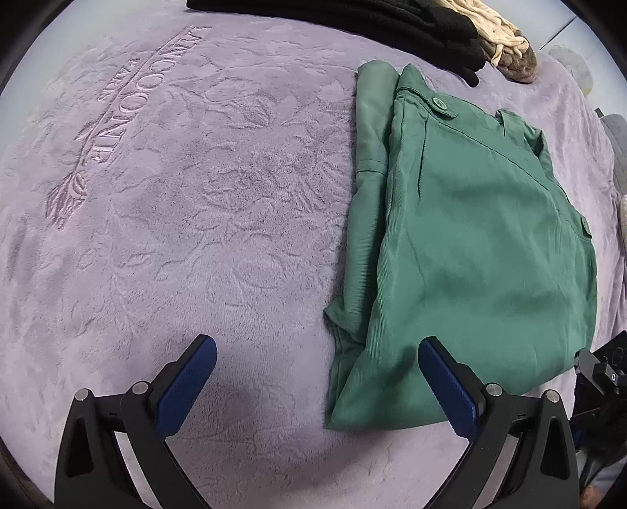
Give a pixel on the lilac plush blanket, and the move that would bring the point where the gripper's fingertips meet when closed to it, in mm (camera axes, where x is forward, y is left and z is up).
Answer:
(176, 195), offset (-16, 77, 75)

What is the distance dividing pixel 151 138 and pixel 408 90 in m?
0.185

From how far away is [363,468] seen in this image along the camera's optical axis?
0.365 feet

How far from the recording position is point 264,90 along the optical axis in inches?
5.33

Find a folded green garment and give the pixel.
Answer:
[470, 234]

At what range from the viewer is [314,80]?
14.7 centimetres

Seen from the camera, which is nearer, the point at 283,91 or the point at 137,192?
the point at 137,192

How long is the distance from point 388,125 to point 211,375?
0.183 metres

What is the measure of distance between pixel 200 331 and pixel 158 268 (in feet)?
0.131

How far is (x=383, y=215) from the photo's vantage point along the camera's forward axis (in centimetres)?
12.0

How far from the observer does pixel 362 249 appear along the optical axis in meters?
0.116

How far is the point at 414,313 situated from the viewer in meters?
0.116

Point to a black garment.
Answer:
(372, 23)

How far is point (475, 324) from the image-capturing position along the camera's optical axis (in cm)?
12.7

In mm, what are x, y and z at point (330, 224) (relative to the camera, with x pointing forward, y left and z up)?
(130, -9, 24)

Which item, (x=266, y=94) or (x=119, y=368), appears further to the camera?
(x=266, y=94)

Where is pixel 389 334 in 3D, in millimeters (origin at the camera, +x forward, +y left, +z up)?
(106, -35, -31)

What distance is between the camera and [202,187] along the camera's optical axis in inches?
4.65

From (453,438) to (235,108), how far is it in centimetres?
28.4

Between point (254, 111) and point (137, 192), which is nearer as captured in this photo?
point (137, 192)
